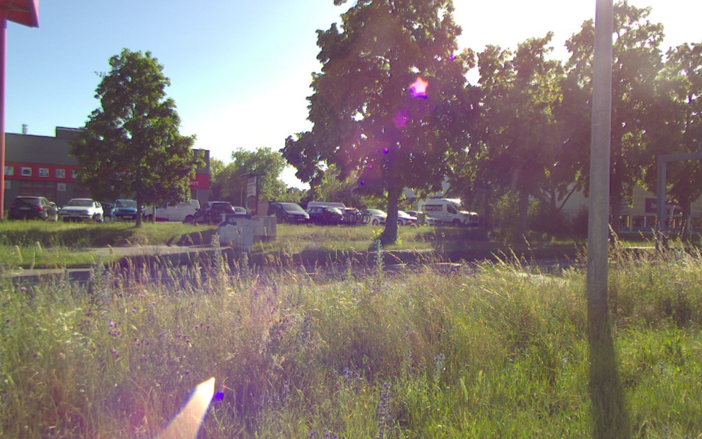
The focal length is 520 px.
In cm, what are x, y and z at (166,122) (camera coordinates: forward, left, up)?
(2572, 927, 469)

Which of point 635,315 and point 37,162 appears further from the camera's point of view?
point 37,162

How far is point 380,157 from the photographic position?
2684 centimetres

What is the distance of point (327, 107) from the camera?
81.1 feet

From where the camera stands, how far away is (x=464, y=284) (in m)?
6.38

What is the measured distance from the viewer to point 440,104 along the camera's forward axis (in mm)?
26259

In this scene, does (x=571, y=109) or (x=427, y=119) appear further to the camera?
(x=571, y=109)

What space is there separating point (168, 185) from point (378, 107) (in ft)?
38.3

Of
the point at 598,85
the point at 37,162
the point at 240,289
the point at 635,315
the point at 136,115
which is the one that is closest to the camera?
the point at 240,289

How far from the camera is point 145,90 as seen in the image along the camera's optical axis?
28.4 metres

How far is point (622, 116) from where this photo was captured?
112 feet

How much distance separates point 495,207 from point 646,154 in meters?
13.5

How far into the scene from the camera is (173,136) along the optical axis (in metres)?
26.4

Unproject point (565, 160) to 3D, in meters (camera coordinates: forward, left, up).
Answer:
(36.63, -14.94, 3.95)

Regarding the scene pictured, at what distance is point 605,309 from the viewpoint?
616cm

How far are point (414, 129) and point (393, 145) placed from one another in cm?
137

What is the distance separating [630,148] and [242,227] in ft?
92.9

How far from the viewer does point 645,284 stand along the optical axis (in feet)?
23.8

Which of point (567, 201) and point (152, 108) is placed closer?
point (152, 108)

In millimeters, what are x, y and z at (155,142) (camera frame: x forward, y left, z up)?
(25198, 9641, 3649)

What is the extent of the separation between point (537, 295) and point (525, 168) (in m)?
27.3

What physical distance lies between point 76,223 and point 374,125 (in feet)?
51.7

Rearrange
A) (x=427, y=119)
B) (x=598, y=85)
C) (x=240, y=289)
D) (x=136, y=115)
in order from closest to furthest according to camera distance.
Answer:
(x=240, y=289), (x=598, y=85), (x=136, y=115), (x=427, y=119)
